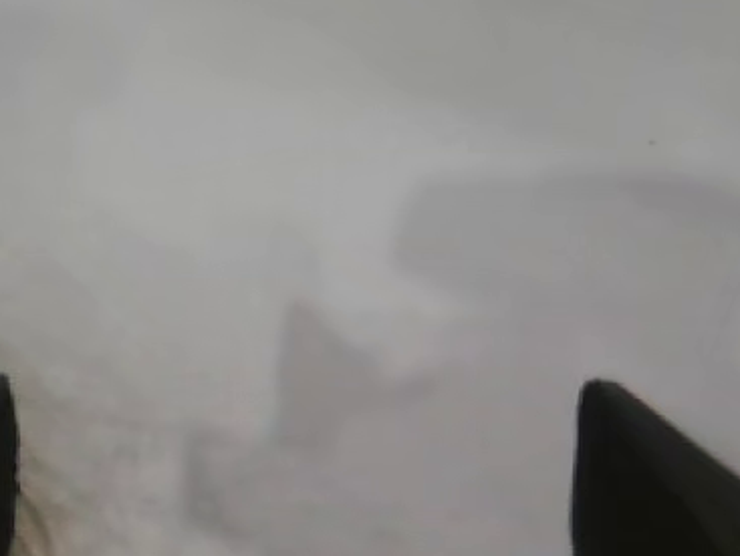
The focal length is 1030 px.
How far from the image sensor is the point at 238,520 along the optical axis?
0.26 meters

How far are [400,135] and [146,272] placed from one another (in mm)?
76

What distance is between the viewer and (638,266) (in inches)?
9.60

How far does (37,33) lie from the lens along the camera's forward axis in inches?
11.20

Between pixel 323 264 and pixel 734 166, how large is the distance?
9.9 centimetres

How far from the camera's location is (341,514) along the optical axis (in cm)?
25.4

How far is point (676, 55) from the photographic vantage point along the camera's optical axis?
0.807 ft

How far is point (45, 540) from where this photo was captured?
0.27 m

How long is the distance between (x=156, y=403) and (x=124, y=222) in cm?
4.9

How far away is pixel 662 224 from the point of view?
244 mm

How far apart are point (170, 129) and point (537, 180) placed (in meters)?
0.10

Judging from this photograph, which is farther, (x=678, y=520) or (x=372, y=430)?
(x=372, y=430)

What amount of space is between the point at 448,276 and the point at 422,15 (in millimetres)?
67

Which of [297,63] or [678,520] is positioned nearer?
[678,520]

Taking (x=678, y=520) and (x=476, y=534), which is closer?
(x=678, y=520)

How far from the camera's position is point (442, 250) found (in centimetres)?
25.4

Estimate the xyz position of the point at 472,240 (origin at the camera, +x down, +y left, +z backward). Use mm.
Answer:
(-9, -25, -253)

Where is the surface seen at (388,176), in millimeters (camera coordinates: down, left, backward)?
(-26, -5, -258)

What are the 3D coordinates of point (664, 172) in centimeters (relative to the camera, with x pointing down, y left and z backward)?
(-2.5, -6.8, -24.4)

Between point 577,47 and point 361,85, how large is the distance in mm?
54

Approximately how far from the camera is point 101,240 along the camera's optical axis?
274 millimetres
